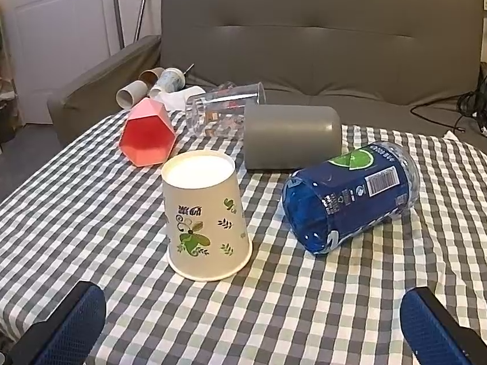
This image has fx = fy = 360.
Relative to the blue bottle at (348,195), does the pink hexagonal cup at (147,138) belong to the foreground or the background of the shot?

the background

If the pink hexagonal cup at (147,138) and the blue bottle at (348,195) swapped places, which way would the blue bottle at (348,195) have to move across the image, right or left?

left

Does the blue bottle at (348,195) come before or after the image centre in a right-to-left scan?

before

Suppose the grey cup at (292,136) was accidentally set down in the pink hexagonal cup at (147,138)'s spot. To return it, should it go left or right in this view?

right

